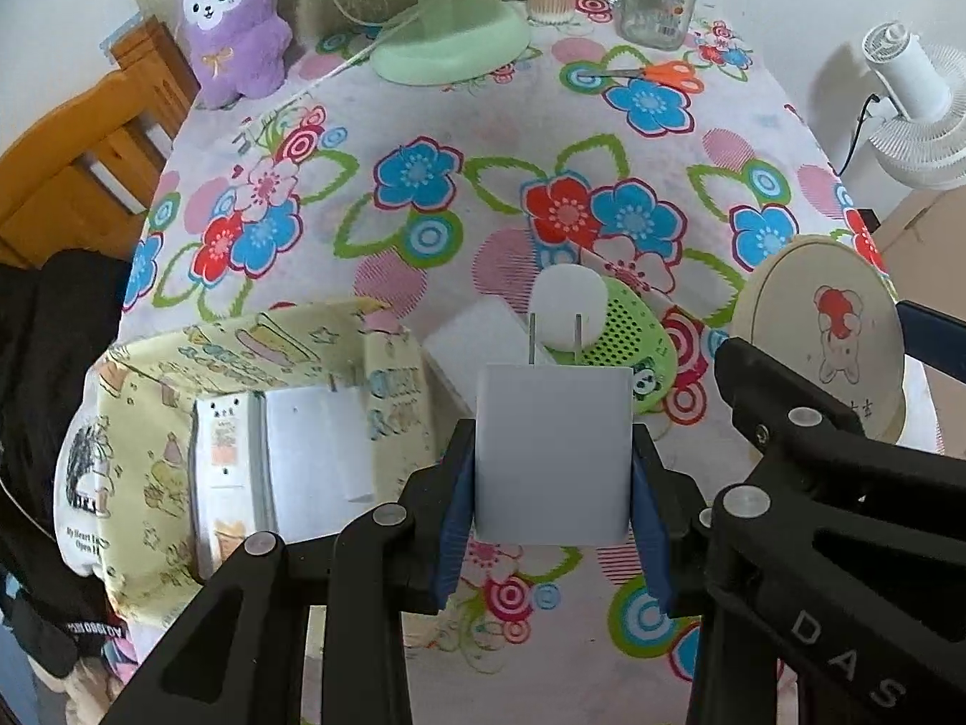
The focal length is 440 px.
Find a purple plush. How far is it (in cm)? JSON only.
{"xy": [238, 39], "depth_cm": 30.8}
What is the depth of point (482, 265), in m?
0.299
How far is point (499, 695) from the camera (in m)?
0.191
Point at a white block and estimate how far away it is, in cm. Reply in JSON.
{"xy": [552, 431], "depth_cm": 10.4}
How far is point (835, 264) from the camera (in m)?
0.124
